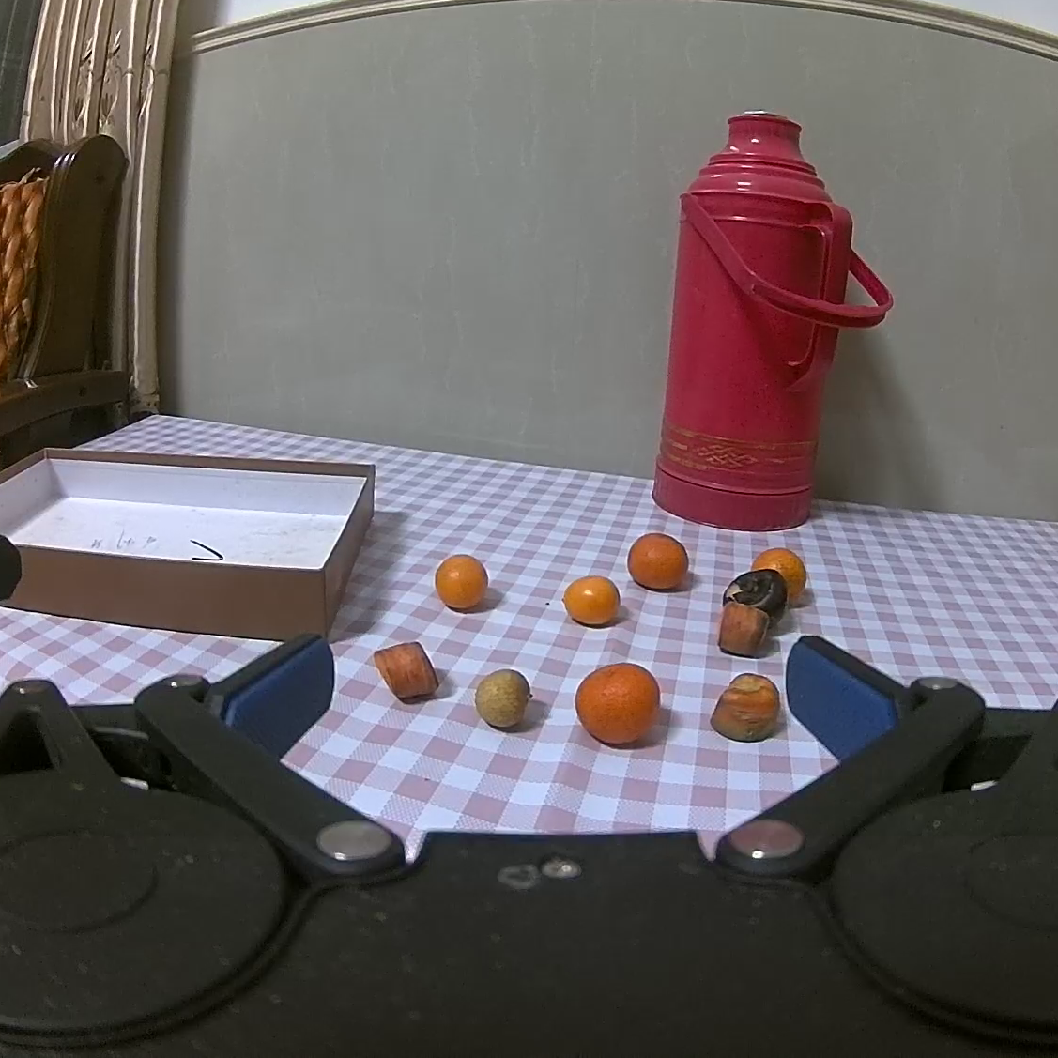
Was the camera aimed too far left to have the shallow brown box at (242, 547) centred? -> No.
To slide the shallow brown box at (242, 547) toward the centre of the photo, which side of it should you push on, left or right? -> Left.
